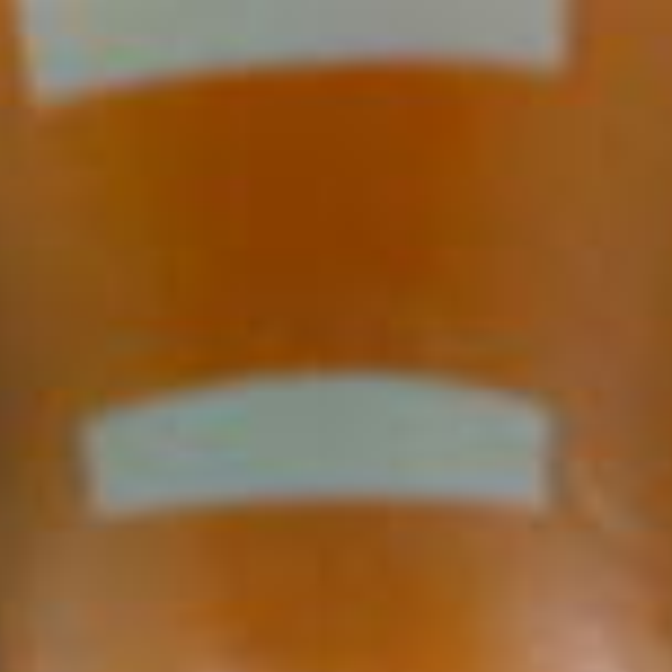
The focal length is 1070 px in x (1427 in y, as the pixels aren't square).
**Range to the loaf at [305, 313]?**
Around 0.06 metres

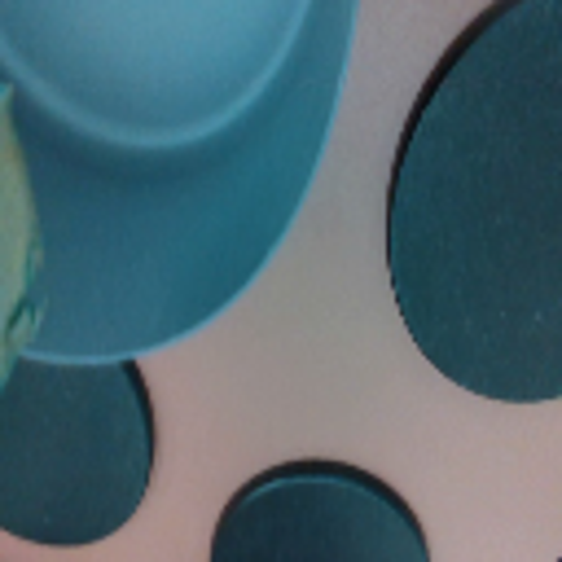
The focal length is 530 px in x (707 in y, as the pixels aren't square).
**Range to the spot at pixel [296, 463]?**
Around 0.17 metres

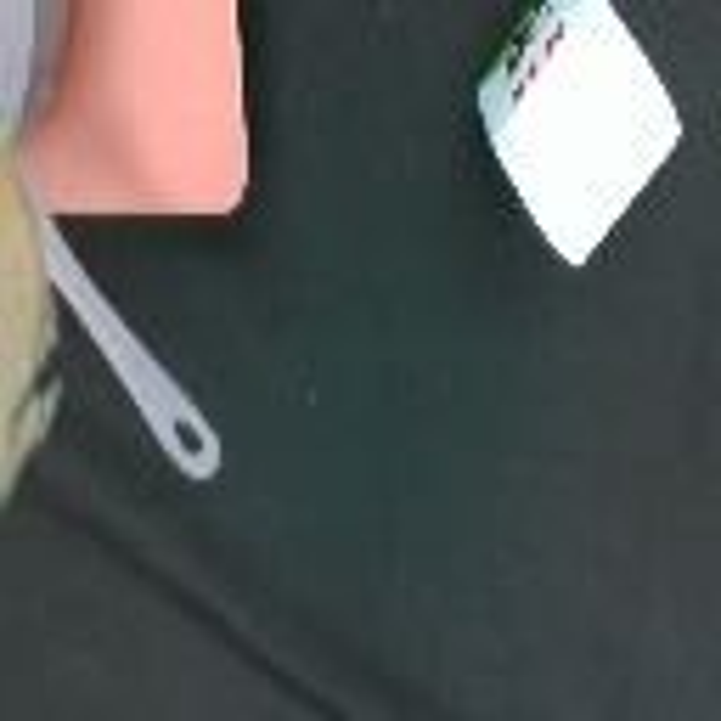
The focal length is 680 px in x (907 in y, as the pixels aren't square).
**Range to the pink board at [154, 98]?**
Around 0.26 metres

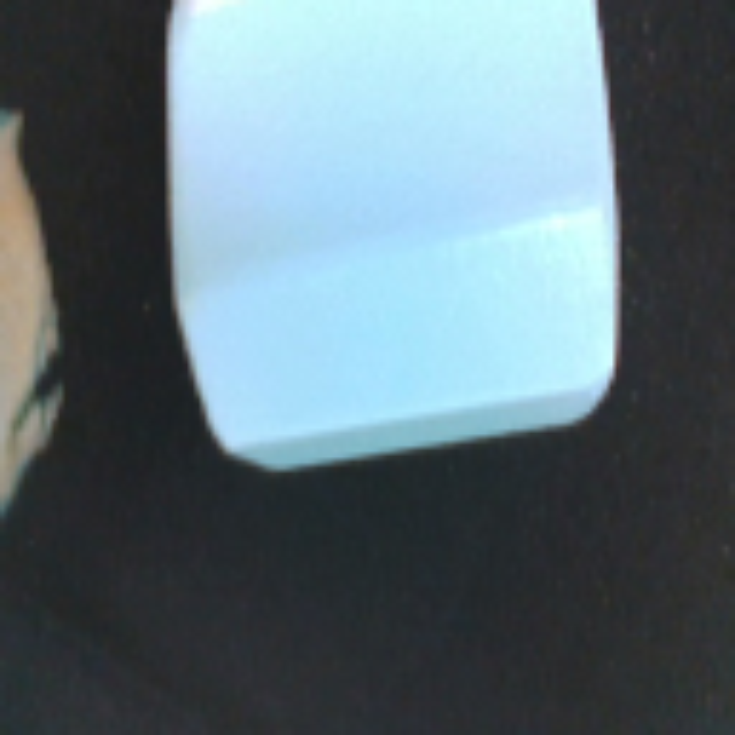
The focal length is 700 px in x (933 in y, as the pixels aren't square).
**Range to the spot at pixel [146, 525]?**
Around 0.16 metres

